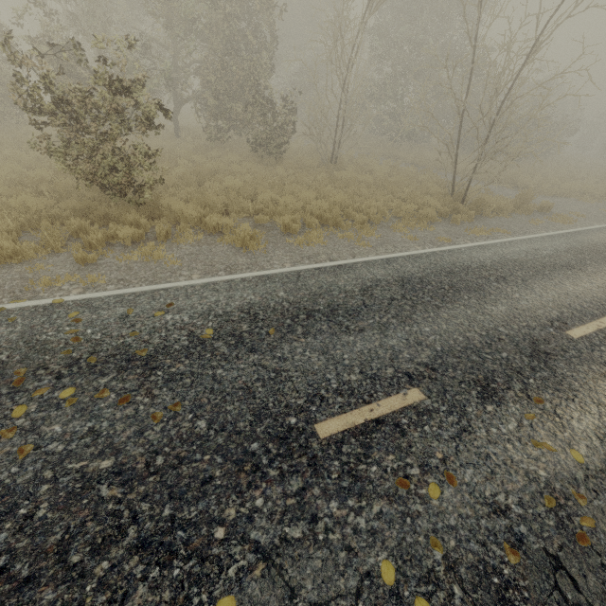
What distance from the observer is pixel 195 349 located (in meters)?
4.13

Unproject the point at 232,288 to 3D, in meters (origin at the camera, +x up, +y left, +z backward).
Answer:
(0.27, 1.30, -5.57)

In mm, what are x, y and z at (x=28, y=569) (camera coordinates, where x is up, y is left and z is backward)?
(-1917, 1972, -2180)

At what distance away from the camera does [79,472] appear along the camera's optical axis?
2732 millimetres

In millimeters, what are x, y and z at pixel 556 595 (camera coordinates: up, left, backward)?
(-2312, -2005, -2398)

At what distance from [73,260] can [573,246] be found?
43.7ft

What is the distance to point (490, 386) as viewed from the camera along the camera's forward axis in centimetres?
409

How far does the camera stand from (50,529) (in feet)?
7.79

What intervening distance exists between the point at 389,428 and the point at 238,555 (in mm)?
1900

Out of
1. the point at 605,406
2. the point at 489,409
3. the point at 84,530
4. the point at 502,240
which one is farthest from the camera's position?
the point at 502,240

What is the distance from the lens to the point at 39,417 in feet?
10.2

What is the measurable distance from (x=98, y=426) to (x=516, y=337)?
603cm

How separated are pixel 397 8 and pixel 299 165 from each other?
46.7 ft

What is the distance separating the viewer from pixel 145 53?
43.2ft

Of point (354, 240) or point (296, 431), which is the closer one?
point (296, 431)

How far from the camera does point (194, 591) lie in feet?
7.16

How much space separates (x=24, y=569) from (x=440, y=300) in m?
6.22

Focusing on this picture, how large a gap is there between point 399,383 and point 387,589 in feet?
6.87

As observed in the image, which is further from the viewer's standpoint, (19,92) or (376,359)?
(19,92)

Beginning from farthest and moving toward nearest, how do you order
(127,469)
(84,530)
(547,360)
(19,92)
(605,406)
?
1. (19,92)
2. (547,360)
3. (605,406)
4. (127,469)
5. (84,530)

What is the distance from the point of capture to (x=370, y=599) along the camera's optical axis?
2246 mm

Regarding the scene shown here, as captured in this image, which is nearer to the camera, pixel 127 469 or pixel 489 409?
pixel 127 469

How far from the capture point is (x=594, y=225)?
1177 cm
